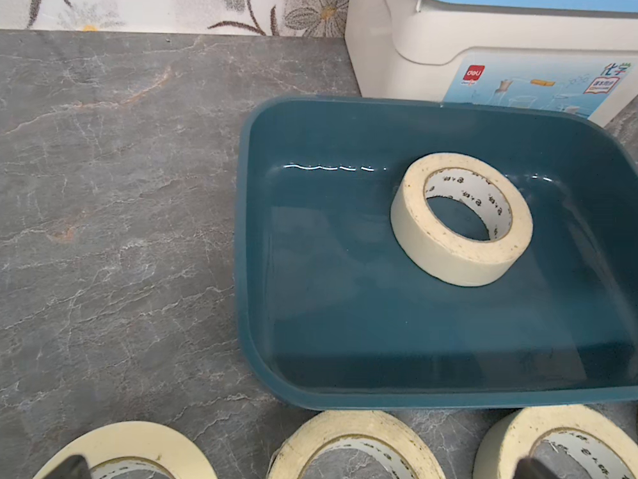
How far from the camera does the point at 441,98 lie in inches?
15.68

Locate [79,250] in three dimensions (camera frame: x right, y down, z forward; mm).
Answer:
(-197, 8, 340)

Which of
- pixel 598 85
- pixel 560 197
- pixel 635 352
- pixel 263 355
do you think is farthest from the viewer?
pixel 560 197

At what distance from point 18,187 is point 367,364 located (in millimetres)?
330

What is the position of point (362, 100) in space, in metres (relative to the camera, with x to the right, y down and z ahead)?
(0.038, -0.115, 0.380)

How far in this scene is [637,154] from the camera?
1.716 feet

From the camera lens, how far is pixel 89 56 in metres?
0.464

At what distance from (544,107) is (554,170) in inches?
2.62

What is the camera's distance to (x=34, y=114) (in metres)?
0.407

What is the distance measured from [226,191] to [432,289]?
202mm

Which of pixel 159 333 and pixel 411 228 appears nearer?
pixel 159 333

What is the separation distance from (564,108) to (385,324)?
0.921ft

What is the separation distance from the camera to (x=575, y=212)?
444 mm

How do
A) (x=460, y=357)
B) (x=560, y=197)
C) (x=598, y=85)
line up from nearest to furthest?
(x=460, y=357) → (x=598, y=85) → (x=560, y=197)

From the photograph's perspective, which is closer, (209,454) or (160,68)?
(209,454)

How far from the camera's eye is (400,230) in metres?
0.381

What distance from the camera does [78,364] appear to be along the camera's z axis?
0.295 metres

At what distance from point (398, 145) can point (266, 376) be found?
0.849 feet

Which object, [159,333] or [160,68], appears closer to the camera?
[159,333]

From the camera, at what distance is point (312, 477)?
0.932ft

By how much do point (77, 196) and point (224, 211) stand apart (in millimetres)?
129

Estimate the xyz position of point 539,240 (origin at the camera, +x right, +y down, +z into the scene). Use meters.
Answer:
(0.209, 0.001, 0.422)

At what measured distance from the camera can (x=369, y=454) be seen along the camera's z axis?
298mm
